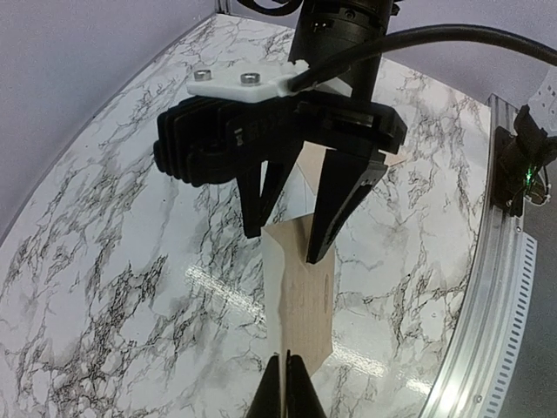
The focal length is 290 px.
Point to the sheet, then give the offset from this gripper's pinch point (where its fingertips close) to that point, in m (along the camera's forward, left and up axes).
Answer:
(300,296), offset (0.088, -0.010, 0.002)

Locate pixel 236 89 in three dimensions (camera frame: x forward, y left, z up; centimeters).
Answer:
(9.0, 1.6, 4.1)

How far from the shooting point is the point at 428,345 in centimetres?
31.5

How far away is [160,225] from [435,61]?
2.108 feet

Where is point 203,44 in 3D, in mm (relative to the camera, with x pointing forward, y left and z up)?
(563, 179, 378)

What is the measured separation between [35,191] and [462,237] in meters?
0.727

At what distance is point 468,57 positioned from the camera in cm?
49.0

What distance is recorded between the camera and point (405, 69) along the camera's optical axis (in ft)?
1.741

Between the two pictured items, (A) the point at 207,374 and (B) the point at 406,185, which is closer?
(A) the point at 207,374

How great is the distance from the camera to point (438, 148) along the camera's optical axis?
441 mm

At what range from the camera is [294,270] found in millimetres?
172

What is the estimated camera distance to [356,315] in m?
0.334

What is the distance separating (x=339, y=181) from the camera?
0.491 feet

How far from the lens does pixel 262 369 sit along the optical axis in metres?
0.308

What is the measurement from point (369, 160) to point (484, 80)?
61.8 cm

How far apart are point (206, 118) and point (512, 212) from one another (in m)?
0.508

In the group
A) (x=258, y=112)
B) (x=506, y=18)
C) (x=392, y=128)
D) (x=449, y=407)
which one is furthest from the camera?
(x=506, y=18)

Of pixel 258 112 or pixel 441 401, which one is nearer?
pixel 258 112
